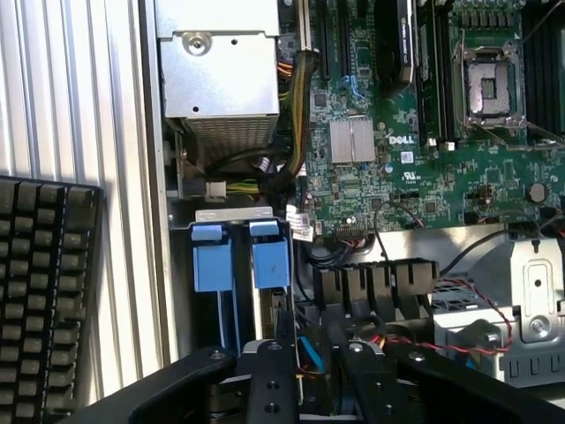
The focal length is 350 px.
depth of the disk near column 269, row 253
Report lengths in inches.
8.1 in.
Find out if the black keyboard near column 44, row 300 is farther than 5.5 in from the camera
Yes.
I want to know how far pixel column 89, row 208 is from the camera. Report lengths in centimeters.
32.2 cm.
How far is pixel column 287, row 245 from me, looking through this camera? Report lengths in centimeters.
20.9 cm.
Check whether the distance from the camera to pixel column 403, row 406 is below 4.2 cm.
No.
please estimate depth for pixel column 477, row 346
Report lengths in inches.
9.4 in.
